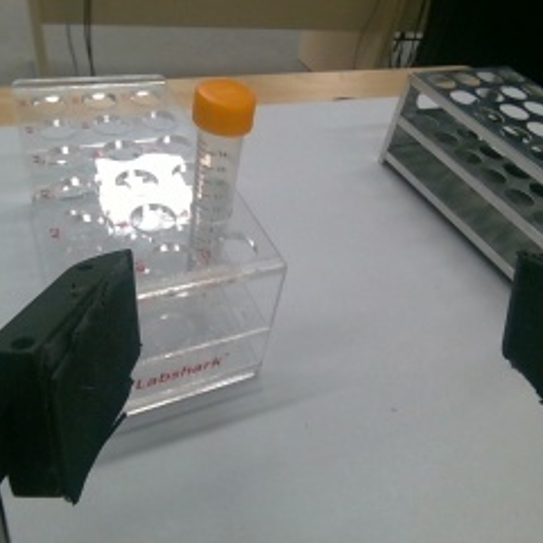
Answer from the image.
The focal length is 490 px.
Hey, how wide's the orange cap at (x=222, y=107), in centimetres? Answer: approx. 2.0 cm
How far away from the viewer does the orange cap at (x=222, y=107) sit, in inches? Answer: approx. 6.3 in
